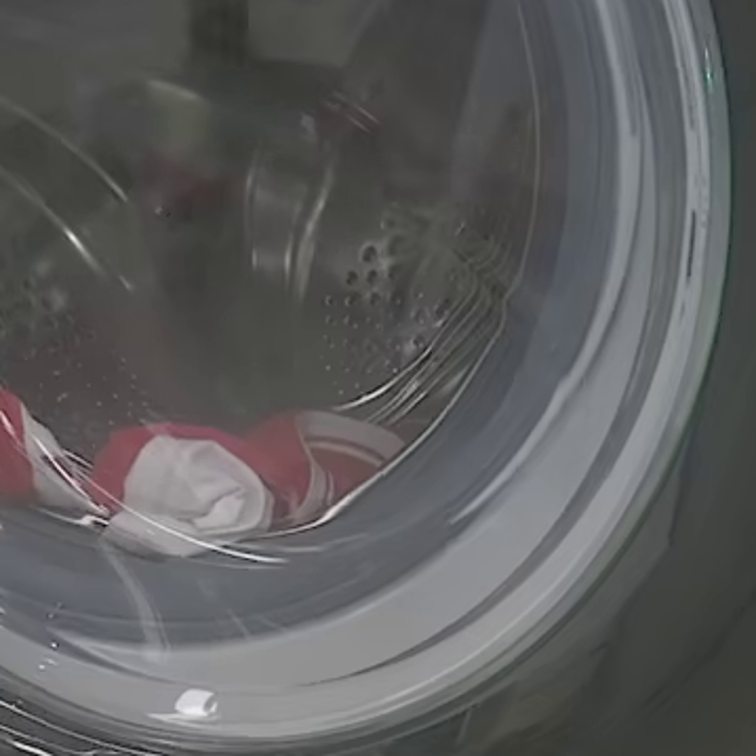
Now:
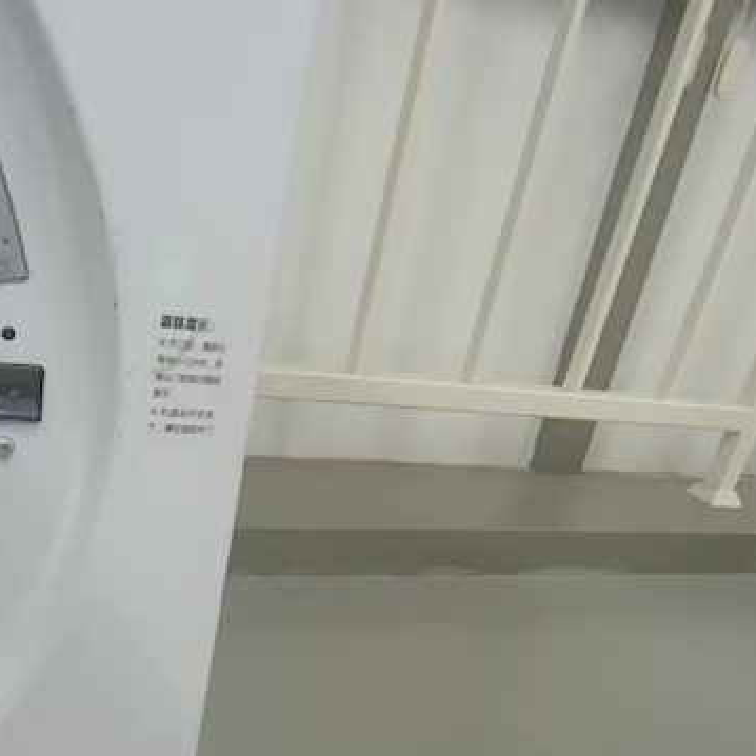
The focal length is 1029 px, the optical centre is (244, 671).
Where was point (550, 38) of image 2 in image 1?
out of view
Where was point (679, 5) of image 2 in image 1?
out of view
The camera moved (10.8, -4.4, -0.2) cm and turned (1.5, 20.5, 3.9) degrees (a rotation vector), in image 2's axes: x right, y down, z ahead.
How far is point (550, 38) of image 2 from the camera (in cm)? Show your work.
Same point in image 1: out of view, so can't triangulate
Depth: about 125.1 cm
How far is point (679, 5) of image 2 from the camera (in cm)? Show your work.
Same point in image 1: out of view, so can't triangulate
Depth: about 125.0 cm
